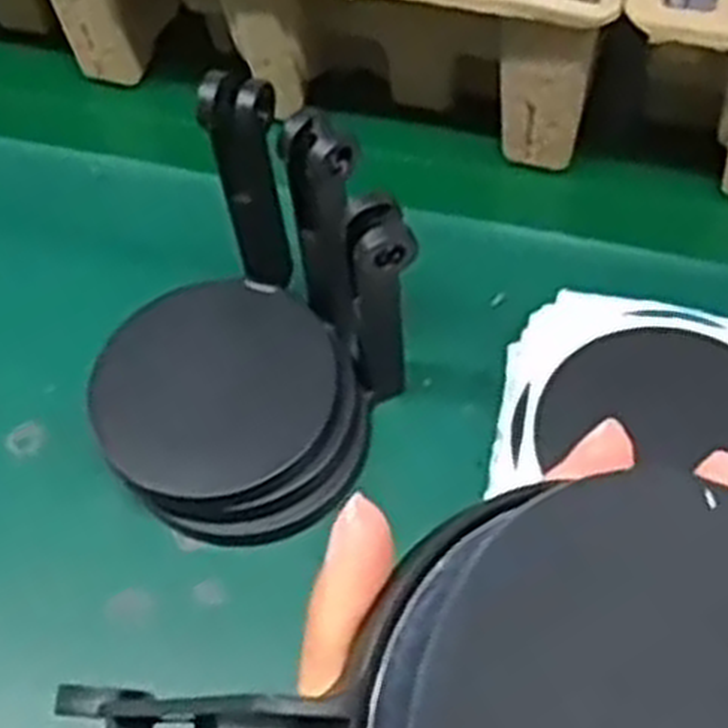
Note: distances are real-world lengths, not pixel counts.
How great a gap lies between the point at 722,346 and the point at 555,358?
0.216ft

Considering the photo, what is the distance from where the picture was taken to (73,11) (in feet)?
1.853

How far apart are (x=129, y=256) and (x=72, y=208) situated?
44mm

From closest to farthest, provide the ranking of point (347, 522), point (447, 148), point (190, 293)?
point (347, 522), point (190, 293), point (447, 148)

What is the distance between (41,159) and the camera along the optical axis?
56.6 cm

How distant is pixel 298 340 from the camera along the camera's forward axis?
0.475 metres

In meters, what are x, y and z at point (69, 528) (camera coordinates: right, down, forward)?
(-0.120, 0.067, 0.473)

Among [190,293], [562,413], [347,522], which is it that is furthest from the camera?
[190,293]

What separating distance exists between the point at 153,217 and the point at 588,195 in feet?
0.676

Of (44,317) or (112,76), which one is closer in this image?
(44,317)

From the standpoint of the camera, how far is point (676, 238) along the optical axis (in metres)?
0.537

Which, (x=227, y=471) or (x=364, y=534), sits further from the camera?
(x=227, y=471)

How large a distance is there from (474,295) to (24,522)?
211 millimetres

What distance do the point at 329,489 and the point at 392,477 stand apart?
0.029 m

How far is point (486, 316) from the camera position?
0.500 meters

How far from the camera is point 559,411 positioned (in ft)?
1.438

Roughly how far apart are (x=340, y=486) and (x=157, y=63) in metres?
0.266

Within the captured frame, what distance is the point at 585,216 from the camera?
54.7 centimetres

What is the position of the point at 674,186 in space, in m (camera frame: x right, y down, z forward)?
(0.148, -0.085, 0.549)

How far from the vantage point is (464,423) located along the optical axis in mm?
481

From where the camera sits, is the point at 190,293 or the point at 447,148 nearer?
the point at 190,293

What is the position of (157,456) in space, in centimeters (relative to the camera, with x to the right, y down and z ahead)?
(-8.1, 3.6, 45.5)

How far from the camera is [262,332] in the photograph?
477 millimetres
